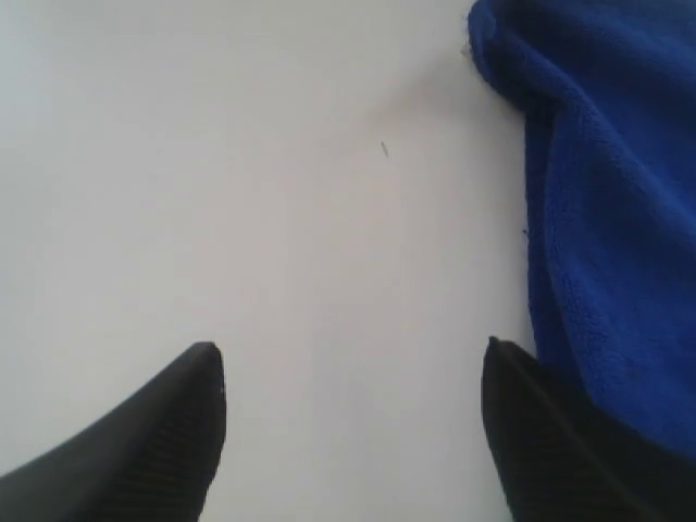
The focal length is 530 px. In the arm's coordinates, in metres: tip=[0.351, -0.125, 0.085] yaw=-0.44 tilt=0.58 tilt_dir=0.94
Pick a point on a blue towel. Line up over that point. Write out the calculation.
Blue towel: pixel (598, 73)
Spot straight below the gripper: (324, 367)
Gap right in the image: about 0.106 m
Gap up in the image: about 0.114 m
Image right, in the arm's axes = (cos(yaw), sin(yaw)) = (cos(-0.44), sin(-0.44)) = (0.905, -0.426)
Image up, in the arm's axes = (-sin(yaw), cos(yaw)) = (0.426, 0.905)
Move = gap right * image right + gap up * image up = 0.106 * (0.905, -0.426) + 0.114 * (0.426, 0.905) = (0.144, 0.058) m
New position = tip + move = (0.351, -0.125) + (0.144, 0.058) = (0.495, -0.067) m
Distance to move = sqrt(0.144^2 + 0.058^2) = 0.155 m
Lined up already (within 0.02 m)? 0.155 >= 0.02, so no
